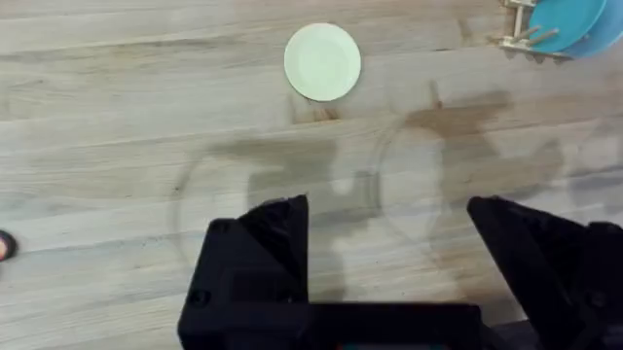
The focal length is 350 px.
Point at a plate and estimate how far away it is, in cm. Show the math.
Pixel: (323, 56)
Edges: (322, 23), (322, 100)
Size in pixels = 100 - 23 = 77 px
True size ~ 11.3 cm
Distance = focal length * true size / size in pixels = 350 * 11.3 / 77 = 51.4 cm
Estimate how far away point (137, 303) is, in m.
0.52
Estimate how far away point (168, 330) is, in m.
0.52
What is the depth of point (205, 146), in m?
0.52
